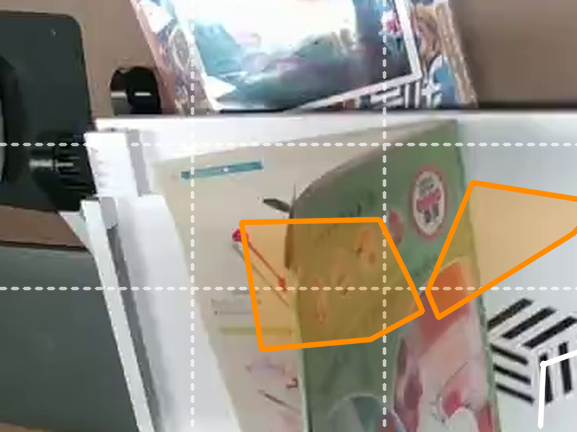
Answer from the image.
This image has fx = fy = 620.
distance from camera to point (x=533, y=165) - 28.7 centimetres
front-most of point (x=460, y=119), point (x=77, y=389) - Point (x=460, y=119)
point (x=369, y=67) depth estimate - 40.7 centimetres
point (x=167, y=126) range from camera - 35.4 centimetres
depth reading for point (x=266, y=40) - 41.3 centimetres
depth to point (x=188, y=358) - 39.5 centimetres
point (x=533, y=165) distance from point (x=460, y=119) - 4.1 centimetres
